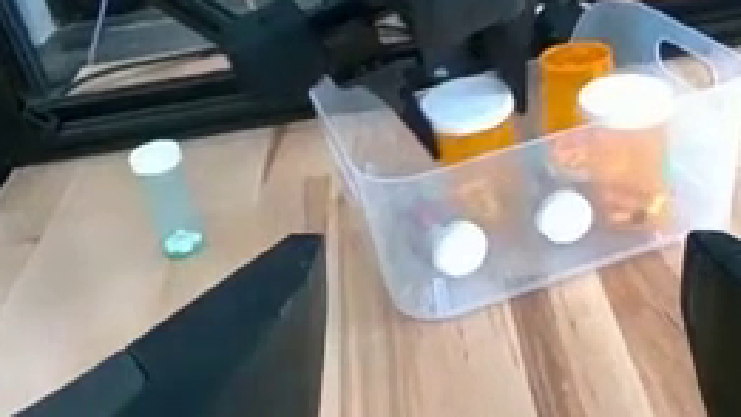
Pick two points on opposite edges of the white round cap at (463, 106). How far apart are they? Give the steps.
Physical size ≈ 4.1 cm
Opposite edges: (430, 118), (508, 92)
Apparent size = √((508 - 430)² + (118 - 92)²) = 82 px
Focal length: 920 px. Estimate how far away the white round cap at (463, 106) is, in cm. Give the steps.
Distance = focal length · physical size / apparent size = 920 · 4.1 / 82 = 46.0 cm
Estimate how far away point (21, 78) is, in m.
0.631
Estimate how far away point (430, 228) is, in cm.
39.5
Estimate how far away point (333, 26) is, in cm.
39.1
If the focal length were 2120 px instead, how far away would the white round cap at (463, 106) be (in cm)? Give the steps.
Distance = focal length · physical size / apparent size = 2120 · 4.1 / 82 = 106.0 cm
